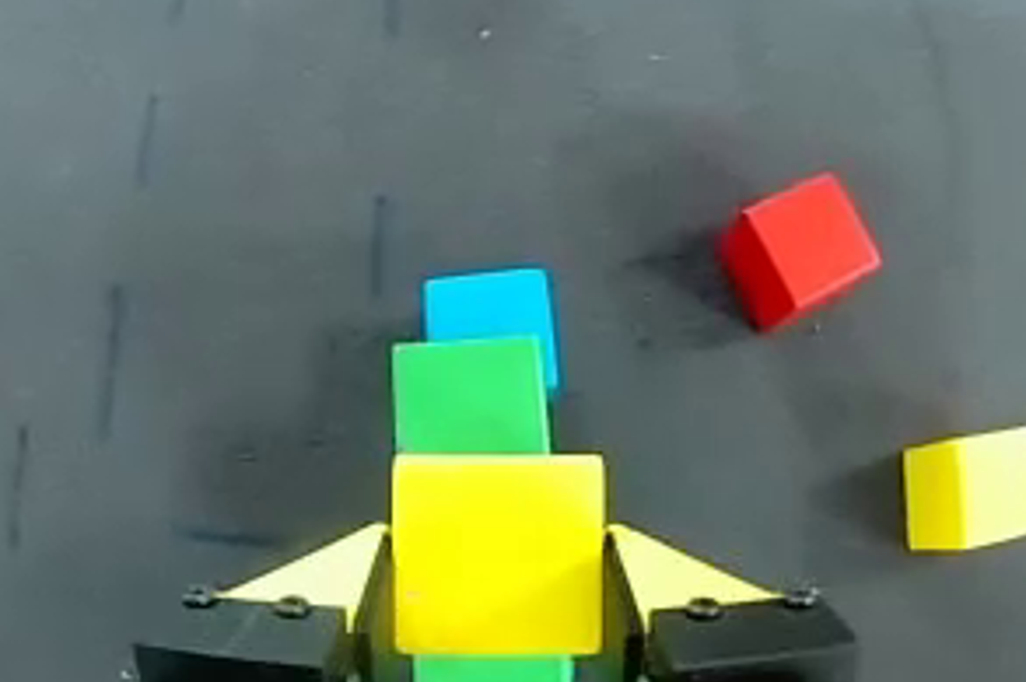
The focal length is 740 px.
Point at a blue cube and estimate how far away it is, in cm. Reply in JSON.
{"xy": [488, 302], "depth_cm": 17.7}
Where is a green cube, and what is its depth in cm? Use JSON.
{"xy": [467, 396], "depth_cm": 14.1}
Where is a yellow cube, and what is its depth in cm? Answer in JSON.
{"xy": [498, 536], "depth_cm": 10.1}
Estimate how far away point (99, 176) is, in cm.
22.5
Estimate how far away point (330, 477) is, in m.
0.193
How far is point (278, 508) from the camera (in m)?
0.190
